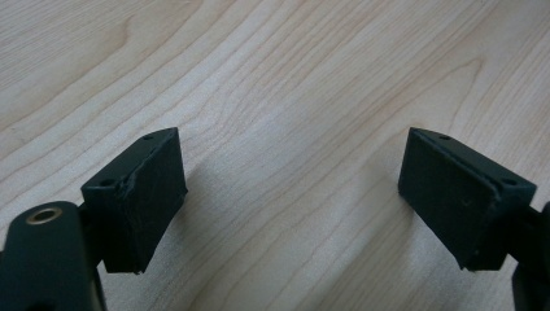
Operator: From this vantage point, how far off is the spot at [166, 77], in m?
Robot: 0.128 meters
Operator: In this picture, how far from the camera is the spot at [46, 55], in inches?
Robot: 5.2 inches
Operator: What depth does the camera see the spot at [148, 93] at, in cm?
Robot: 12.4 centimeters
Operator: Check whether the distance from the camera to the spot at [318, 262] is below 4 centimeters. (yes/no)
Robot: No
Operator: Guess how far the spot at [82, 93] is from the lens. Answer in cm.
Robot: 12.3 centimeters
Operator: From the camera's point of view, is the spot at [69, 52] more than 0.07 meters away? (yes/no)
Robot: Yes
